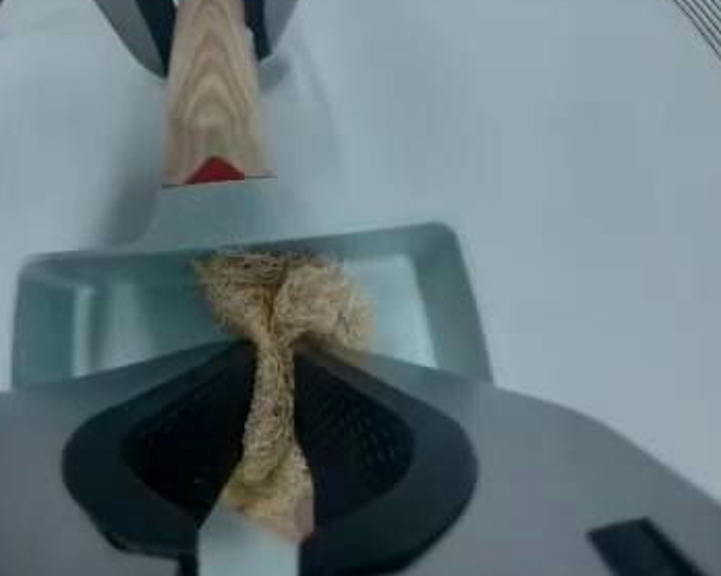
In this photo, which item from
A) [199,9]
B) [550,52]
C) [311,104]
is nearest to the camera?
[199,9]

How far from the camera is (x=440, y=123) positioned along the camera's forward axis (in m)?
0.142

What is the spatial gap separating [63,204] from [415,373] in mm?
163

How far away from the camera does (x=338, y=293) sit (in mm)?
120

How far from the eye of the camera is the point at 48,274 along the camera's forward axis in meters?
0.080

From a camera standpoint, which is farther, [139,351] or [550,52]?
[550,52]

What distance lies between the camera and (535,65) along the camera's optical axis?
0.162 meters

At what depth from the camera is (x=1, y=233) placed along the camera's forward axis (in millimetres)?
93

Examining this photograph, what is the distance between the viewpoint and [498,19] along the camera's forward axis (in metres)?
0.164

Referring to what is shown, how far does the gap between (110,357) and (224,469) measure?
0.198 ft

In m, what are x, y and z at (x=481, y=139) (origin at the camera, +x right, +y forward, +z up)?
(0.064, 0.145, 0.070)

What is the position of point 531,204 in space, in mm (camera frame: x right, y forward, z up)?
(84, 146, 36)

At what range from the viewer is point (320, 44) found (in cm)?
13.4

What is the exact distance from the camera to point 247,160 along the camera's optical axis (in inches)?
3.61

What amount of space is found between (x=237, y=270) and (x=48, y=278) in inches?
2.86

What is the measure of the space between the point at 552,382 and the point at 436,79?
0.155m

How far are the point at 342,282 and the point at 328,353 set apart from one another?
1.08 inches

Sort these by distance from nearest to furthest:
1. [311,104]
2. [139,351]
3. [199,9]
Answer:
[199,9] < [139,351] < [311,104]

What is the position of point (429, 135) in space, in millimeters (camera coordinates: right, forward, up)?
(36, 140, 71)

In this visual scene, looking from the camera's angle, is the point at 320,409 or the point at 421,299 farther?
the point at 421,299

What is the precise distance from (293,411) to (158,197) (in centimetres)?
10.2

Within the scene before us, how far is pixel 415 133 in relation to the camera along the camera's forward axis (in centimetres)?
13.9
